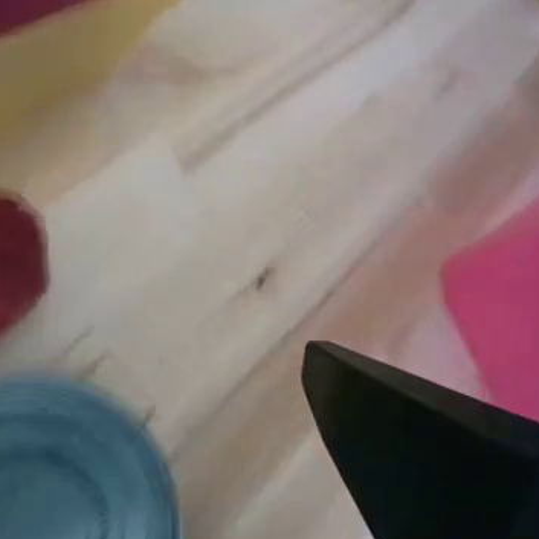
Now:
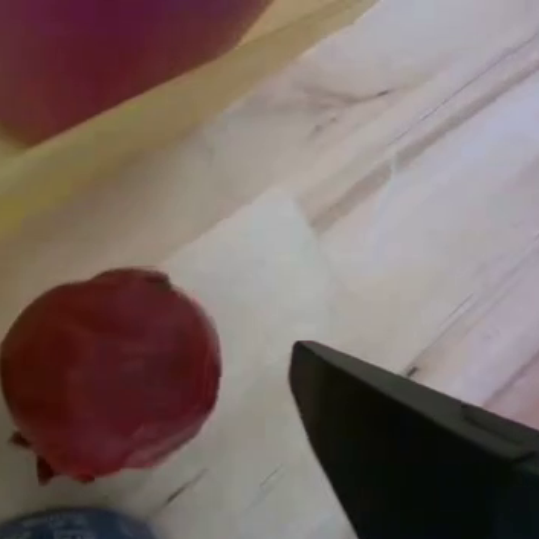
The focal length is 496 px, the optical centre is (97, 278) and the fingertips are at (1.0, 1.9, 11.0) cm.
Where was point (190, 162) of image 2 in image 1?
[95, 116]
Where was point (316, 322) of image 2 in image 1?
[183, 241]
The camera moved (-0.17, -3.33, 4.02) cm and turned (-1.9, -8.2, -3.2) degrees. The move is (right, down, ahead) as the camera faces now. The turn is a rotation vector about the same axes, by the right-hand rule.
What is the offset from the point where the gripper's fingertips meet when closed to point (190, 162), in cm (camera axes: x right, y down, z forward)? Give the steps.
Same point in image 1: (95, 116)
Lens distortion: small
With the camera's turn undone = (95, 116) rotated by (1.9, 8.2, 3.2) degrees = (177, 98)
Shift in y = 98 − 162 = -64 px
Pixels from centre = 98 − 278 = -180 px
Depth = (focal length × move down − pixels from centre × move ahead) / shift = (496 × (-3.33) − (-180) × 4.02) / (-64) = (-1651.68 − (-723.6)) / (-64) = -928.08 / (-64) = 14.5 cm
Right of the camera = (x − centre x) × depth / focal length = (190 − 97) × 14.5 / 496 = 2.7 cm
Down from the camera = (y − centre y) × depth / focal length = (162 − 278) × 14.5 / 496 = -3.4 cm
From the fingertips = (right, down, depth) − fingertips = (2.7, -3.4, 14.5) − (1.0, 1.9, 11.0) = (1.7, -5.3, 3.5) cm
If I closed now, would that point be between the fingertips? no
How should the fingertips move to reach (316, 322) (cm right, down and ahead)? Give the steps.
Same point in image 1: (183, 241)
Lens distortion: small
With the camera's turn undone = (183, 241) rotated by (1.9, 8.2, 3.2) degrees = (261, 230)
Shift in y = 230 − 322 = -92 px
Pixels from centre = 230 − 278 = -48 px
Depth = (focal length × move down − pixels from centre × move ahead) / shift = (496 × (-3.33) − (-48) × 4.02) / (-92) = (-1651.68 − (-192.96)) / (-92) = -1458.72 / (-92) = 15.9 cm
Right of the camera = (x − centre x) × depth / focal length = (316 − 97) × 15.9 / 496 = 7.0 cm
Down from the camera = (y − centre y) × depth / focal length = (322 − 278) × 15.9 / 496 = 1.4 cm
From the fingertips = (right, down, depth) − fingertips = (7.0, 1.4, 15.9) − (1.0, 1.9, 11.0) = (6.0, -0.5, 4.9) cm
If I closed now, would that point be between the fingertips? no
